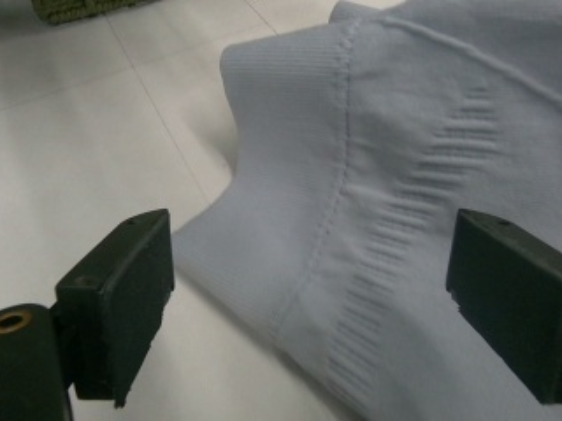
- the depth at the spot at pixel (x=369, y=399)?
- 12.0 centimetres
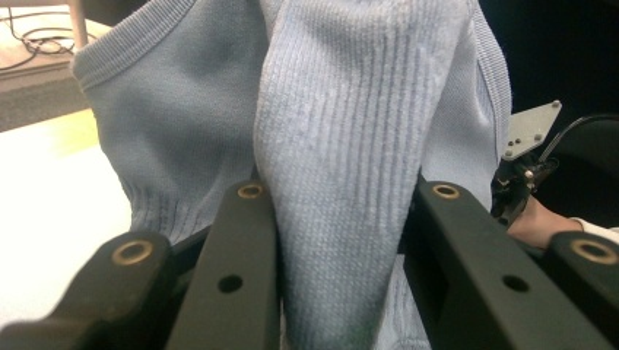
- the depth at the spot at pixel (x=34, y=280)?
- 26.0 centimetres
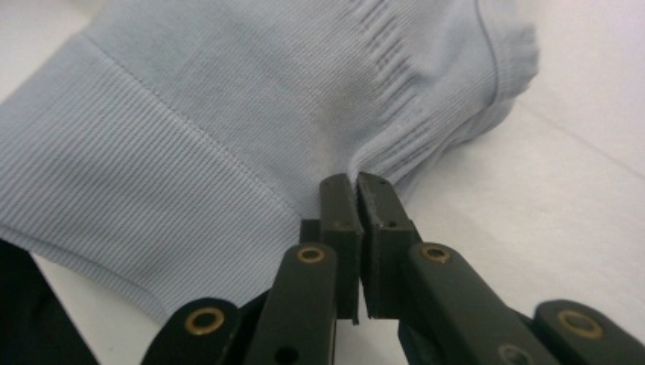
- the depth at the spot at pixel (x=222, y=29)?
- 9.4 centimetres
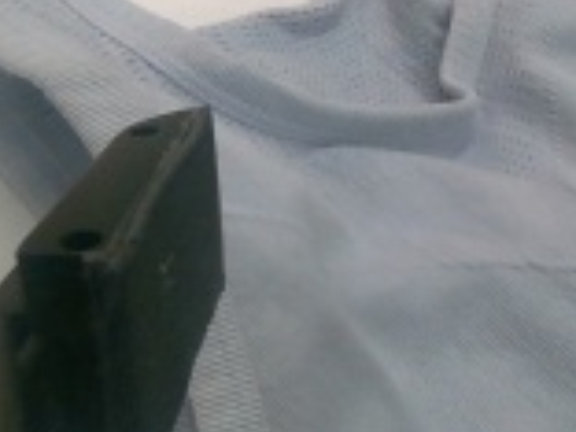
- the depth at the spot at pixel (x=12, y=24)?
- 21.1 centimetres
